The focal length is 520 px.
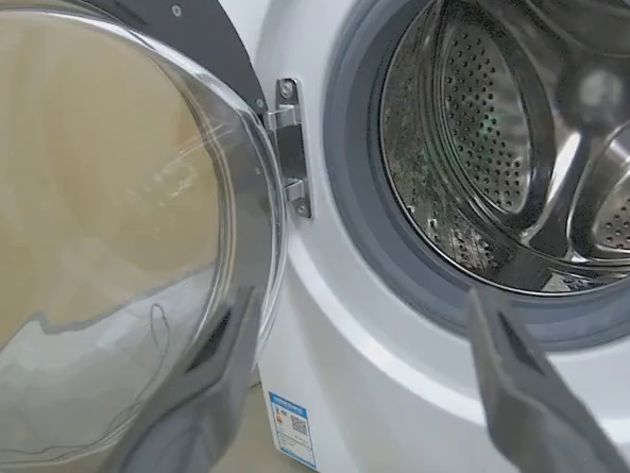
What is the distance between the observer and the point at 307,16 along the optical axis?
0.471m

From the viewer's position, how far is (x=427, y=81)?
81.2cm

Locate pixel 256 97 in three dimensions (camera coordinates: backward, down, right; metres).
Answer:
(-0.473, -0.122, -0.051)

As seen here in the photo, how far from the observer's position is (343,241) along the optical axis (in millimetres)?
538

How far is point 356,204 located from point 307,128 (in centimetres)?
8.8

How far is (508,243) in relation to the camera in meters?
0.797

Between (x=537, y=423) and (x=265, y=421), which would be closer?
(x=537, y=423)

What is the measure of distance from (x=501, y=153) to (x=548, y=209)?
0.362 ft

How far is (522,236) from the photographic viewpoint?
31.56 inches

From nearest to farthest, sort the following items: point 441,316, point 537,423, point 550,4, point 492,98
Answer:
point 537,423 < point 441,316 < point 550,4 < point 492,98

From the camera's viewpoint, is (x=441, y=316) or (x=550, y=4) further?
(x=550, y=4)

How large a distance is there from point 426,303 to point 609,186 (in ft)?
1.263

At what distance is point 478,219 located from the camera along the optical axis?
2.654 ft

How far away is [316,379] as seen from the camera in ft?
2.039

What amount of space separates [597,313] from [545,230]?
16.34 inches

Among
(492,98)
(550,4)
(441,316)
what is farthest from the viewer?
(492,98)

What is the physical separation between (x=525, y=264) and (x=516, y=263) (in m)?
0.012

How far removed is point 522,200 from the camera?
2.567 ft

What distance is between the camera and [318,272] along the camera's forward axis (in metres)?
0.576

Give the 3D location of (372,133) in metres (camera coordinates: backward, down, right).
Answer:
(-0.518, -0.101, 0.057)

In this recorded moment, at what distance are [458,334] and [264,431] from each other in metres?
0.466

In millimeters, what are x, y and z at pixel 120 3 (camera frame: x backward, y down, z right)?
(-385, -162, -136)

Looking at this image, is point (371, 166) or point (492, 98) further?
point (492, 98)
